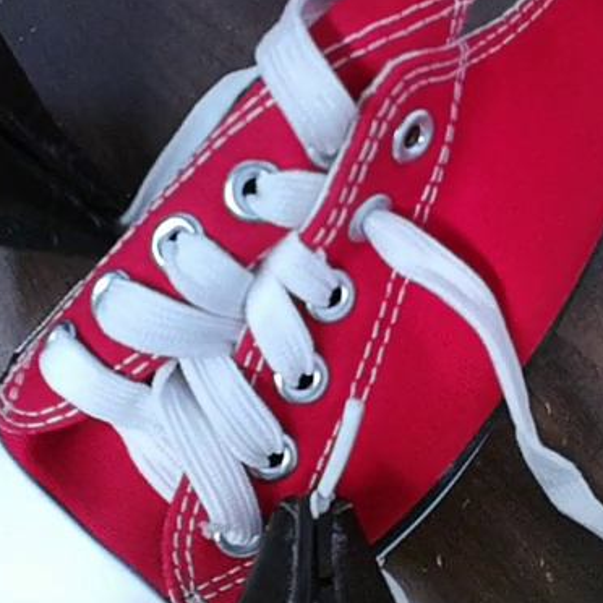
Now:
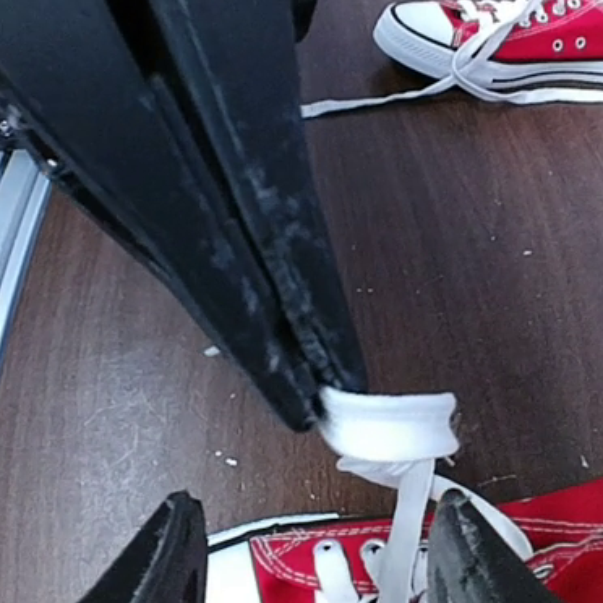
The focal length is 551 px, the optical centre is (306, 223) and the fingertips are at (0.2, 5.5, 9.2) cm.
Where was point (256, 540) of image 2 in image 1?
out of view
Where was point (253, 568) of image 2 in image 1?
[3, 443]
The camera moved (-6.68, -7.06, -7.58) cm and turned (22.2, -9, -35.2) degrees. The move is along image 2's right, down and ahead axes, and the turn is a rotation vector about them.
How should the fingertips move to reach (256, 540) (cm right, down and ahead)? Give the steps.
In image 1: out of view, so can't triangulate
Depth by eye ≈ 16.7 cm
Right of the camera ≈ -1.7 cm
Down from the camera ≈ 10.9 cm
Offset = (right, down, depth) - fingertips = (-1.7, 10.9, 16.7) - (0.2, 5.5, 9.2) = (-1.9, 5.4, 7.5) cm
Would the fingertips close on that exact spot? no
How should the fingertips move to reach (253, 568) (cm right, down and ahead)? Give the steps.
In image 1: (3, 443)
Lens distortion: too large to triangulate
Depth by eye ≈ 15.7 cm
Right of the camera ≈ -1.7 cm
Down from the camera ≈ 11.4 cm
Offset = (right, down, depth) - fingertips = (-1.7, 11.4, 15.7) - (0.2, 5.5, 9.2) = (-1.9, 5.9, 6.5) cm
Would the fingertips close on that exact spot? no
